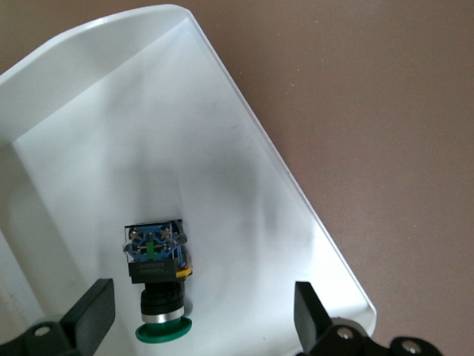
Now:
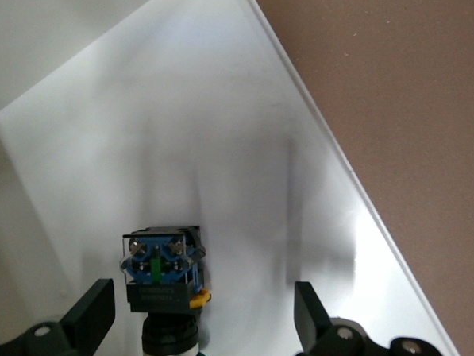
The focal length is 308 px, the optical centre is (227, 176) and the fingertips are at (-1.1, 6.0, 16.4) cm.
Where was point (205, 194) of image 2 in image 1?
[185, 194]
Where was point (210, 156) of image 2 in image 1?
[187, 166]
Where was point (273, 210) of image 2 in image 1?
[236, 206]
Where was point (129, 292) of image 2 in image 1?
[130, 268]
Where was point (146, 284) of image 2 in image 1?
[143, 262]
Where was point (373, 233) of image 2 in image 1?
[310, 220]
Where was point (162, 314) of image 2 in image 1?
[156, 283]
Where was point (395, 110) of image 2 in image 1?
[331, 127]
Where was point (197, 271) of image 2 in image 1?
[181, 252]
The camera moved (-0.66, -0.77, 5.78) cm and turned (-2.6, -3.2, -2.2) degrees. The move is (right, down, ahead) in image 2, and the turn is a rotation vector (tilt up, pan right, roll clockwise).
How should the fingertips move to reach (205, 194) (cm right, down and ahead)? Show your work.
Same point in image 1: (185, 194)
Lens distortion: small
With the camera's turn undone = (185, 194) rotated by (2.6, 3.2, 2.2) degrees = (202, 179)
Parallax in y = 179 - 194 = -15 px
Pixels from centre = 179 - 176 = 3 px
Depth = (focal length × move down - pixels from centre × move ahead) / parallax = (308 × (-0.77) - 3 × 5.78) / (-15) = (-237.16 - 17.34) / (-15) = -254.5 / (-15) = 17.0 cm
Right of the camera = (x - centre x) × depth / focal length = (205 - 227) × 17.0 / 308 = -1.2 cm
Down from the camera = (y - centre y) × depth / focal length = (194 - 176) × 17.0 / 308 = 1.0 cm
From the fingertips = (right, down, depth) - fingertips = (-1.2, 1.0, 17.0) - (-1.1, 6.0, 16.4) = (-0.1, -5.0, 0.6) cm
Between the fingers? no
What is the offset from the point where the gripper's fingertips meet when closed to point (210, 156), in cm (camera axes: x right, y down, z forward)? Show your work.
Same point in image 1: (187, 166)
Lens distortion: small
With the camera's turn undone = (187, 166) rotated by (2.6, 3.2, 2.2) degrees = (205, 151)
Parallax in x = 205 - 210 = -5 px, too small to triangulate
Depth ≈ 17.1 cm
Right of the camera = (x - centre x) × depth / focal length = (210 - 227) × 17.1 / 308 = -0.9 cm
Down from the camera = (y - centre y) × depth / focal length = (156 - 176) × 17.1 / 308 = -1.1 cm
From the fingertips = (right, down, depth) - fingertips = (-0.9, -1.1, 17.1) - (-1.1, 6.0, 16.4) = (0.2, -7.1, 0.7) cm
Between the fingers? no
